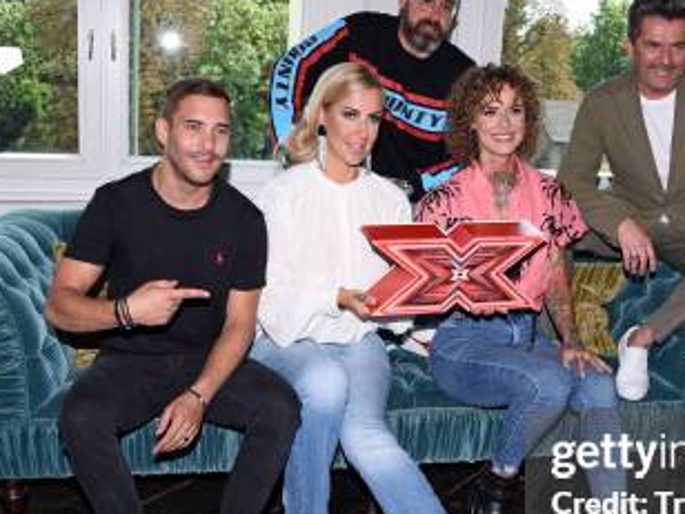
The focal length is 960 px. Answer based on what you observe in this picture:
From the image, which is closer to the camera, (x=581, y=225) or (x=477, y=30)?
(x=581, y=225)

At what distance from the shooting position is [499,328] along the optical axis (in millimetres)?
2762

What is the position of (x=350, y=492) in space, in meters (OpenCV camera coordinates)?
(0.03, 0.77, 3.10)

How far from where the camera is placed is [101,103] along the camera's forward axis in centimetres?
390

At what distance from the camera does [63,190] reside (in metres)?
3.91

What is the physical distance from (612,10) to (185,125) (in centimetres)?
274

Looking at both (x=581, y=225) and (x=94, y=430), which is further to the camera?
(x=581, y=225)

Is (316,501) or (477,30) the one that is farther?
(477,30)

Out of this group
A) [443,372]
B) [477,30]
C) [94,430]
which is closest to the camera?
[94,430]

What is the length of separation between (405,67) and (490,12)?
934 mm

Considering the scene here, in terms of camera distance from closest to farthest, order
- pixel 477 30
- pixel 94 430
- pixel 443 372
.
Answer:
pixel 94 430
pixel 443 372
pixel 477 30

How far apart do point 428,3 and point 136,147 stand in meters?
1.42

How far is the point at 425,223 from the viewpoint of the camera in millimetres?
2581

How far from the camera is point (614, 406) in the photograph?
8.71 ft

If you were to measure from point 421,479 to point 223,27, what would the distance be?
92.9 inches

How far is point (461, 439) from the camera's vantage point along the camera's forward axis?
2781 millimetres

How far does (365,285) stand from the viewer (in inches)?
103

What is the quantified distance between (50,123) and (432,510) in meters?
2.44

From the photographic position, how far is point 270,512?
2.93 metres

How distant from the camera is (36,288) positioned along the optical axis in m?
2.76

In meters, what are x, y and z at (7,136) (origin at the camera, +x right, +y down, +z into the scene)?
(-1.33, -0.47, 3.97)

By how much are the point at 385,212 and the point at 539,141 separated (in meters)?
0.53

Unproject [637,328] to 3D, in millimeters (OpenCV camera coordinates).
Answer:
(912, 219, 2913)
